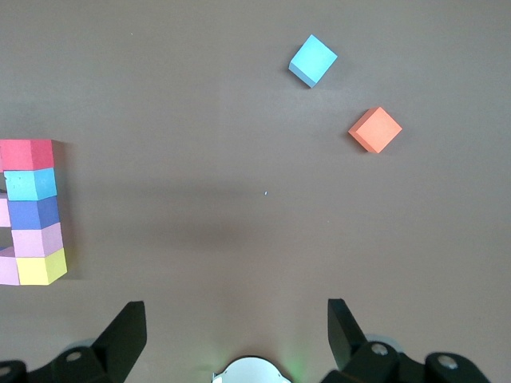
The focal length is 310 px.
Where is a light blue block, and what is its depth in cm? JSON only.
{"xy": [27, 185], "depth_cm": 60.1}
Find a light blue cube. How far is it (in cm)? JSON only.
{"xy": [313, 60], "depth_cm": 54.4}
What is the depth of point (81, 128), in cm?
63.9
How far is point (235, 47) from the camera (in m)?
0.600
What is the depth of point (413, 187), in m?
0.637
